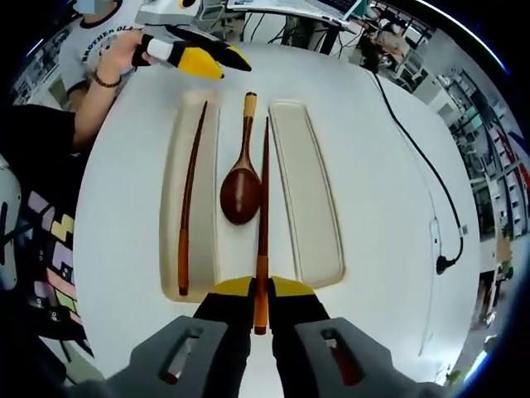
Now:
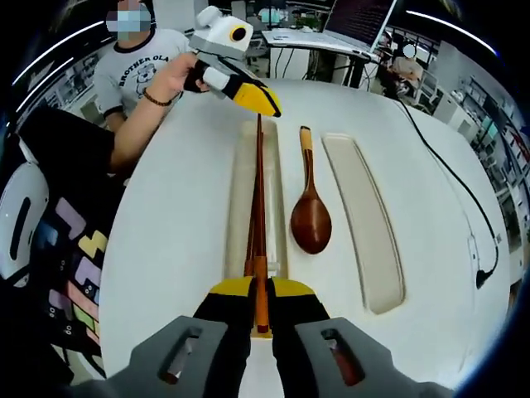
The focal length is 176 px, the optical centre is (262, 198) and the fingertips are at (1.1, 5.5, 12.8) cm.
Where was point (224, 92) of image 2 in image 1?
[169, 61]
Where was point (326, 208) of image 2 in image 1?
[258, 178]
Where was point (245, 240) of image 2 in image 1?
[179, 212]
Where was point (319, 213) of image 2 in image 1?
[245, 183]
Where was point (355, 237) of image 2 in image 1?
[290, 210]
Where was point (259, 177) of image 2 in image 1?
[194, 148]
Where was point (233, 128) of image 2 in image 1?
[177, 99]
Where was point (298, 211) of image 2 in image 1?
[228, 181]
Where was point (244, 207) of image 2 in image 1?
[179, 179]
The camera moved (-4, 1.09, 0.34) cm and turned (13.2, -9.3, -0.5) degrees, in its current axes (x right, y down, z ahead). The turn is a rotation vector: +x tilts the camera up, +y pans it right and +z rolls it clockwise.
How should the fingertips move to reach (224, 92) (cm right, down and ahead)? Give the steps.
In image 1: (169, 61)
Lens distortion: too large to triangulate
Depth by eye ≈ 16.9 cm
Right of the camera ≈ -4.3 cm
Down from the camera ≈ -12.0 cm
Offset = (right, down, depth) − fingertips = (-4.3, -12.0, 16.9) − (1.1, 5.5, 12.8) = (-5.4, -17.5, 4.1) cm
If I closed now, would that point be between the fingertips? no
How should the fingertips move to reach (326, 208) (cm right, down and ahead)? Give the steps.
In image 1: (258, 178)
Lens distortion: too large to triangulate
Depth by eye ≈ 16.6 cm
Right of the camera ≈ 6.3 cm
Down from the camera ≈ 1.0 cm
Offset = (right, down, depth) − fingertips = (6.3, 1.0, 16.6) − (1.1, 5.5, 12.8) = (5.2, -4.5, 3.8) cm
If I closed now, would that point be between the fingertips? no
